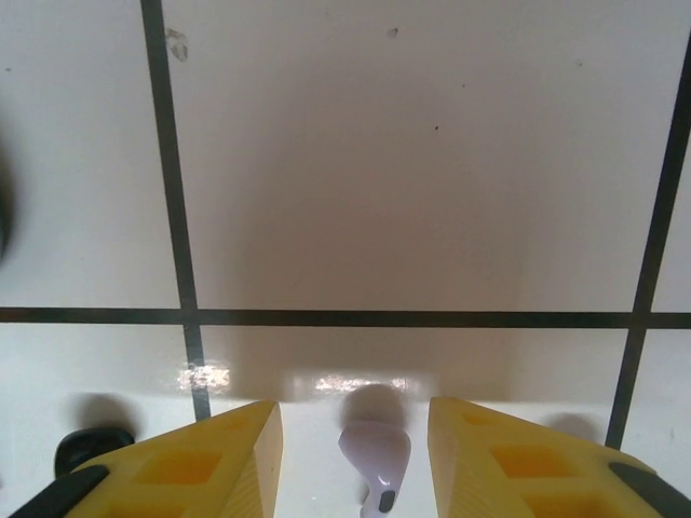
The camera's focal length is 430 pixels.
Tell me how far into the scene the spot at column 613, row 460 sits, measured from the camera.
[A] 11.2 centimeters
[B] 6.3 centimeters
B
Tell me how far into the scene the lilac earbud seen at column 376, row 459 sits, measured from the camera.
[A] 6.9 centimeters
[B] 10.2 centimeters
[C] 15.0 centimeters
B
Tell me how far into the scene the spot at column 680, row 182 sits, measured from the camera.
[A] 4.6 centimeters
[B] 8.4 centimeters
B
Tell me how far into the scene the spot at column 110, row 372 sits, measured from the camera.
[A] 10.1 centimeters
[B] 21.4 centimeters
A
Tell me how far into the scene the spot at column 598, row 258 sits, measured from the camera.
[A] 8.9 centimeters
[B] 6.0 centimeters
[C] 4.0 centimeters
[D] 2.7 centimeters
A
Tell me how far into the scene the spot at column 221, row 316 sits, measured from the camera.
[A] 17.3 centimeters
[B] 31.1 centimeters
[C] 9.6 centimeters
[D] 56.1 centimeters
C
